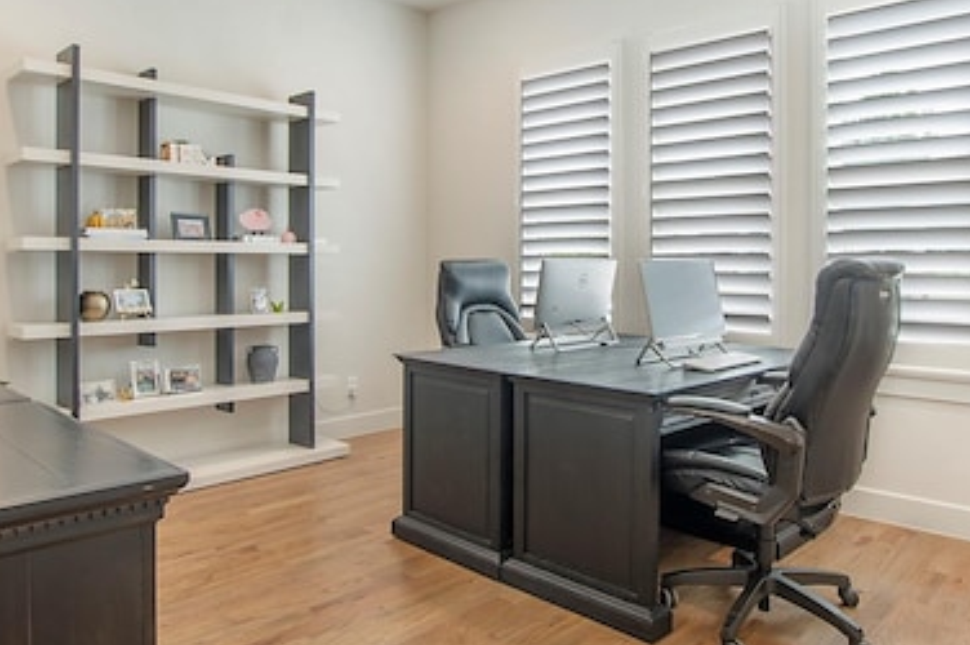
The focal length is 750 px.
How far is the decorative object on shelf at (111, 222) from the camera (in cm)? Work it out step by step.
Edge pixels: (83, 228), (146, 228)
True span: about 32.6 cm
Span in pixels = 146 - 83 = 63 px
Depth = focal length * true span / span in pixels = 750 * 32.6 / 63 = 388.1 cm
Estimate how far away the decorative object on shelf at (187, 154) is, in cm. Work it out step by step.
Edge pixels: (159, 151), (213, 158)
True span: about 29.4 cm
Span in pixels = sqrt((213 - 159)^2 + (158 - 151)^2) = 54 px
Depth = focal length * true span / span in pixels = 750 * 29.4 / 54 = 408.3 cm
